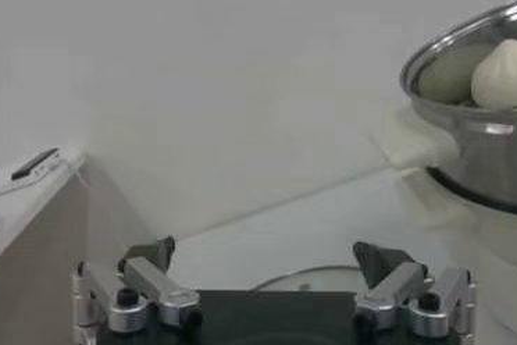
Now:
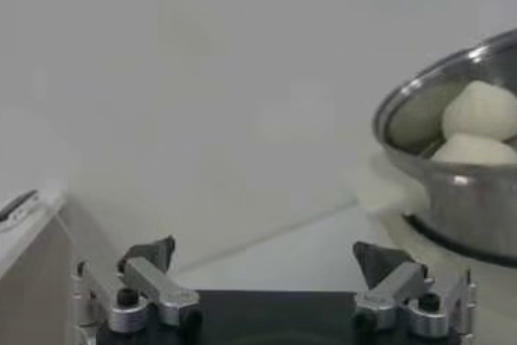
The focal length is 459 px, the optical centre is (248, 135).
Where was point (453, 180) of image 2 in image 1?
[484, 128]
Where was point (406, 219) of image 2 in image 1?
[432, 173]
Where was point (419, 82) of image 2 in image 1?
[450, 39]
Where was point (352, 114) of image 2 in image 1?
[375, 79]
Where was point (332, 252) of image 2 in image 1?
[350, 217]
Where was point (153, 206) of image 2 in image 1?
[171, 167]
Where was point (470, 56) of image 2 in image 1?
[507, 13]
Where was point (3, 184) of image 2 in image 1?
[24, 141]
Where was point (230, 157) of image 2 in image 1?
[249, 120]
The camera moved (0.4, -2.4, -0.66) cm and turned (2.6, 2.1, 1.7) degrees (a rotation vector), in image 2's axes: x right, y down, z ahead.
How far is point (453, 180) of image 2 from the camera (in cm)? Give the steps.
Same point in image 1: (484, 128)
Lens distortion: small
Without the rotation = (484, 128) rotated by (-2.6, -2.1, -1.7) degrees = (463, 142)
Disparity in y = 142 - 180 = -38 px
Pixels from centre = 142 - 135 = 7 px
Depth = (focal length * move down - pixels from centre * move ahead) / disparity = (459 * (-2.4) - 7 * (-0.66)) / (-38) = (-1101.6 - (-4.62)) / (-38) = -1096.98 / (-38) = 28.9 cm
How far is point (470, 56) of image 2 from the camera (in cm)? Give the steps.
Same point in image 1: (507, 13)
Lens distortion: small
Without the rotation = (507, 13) rotated by (-2.6, -2.1, -1.7) degrees = (479, 30)
Disparity in y = 30 - 56 = -26 px
Pixels from centre = 30 - 135 = -105 px
Depth = (focal length * move down - pixels from centre * move ahead) / disparity = (459 * (-2.4) - (-105) * (-0.66)) / (-26) = (-1101.6 - 69.3) / (-26) = -1170.9 / (-26) = 45.0 cm
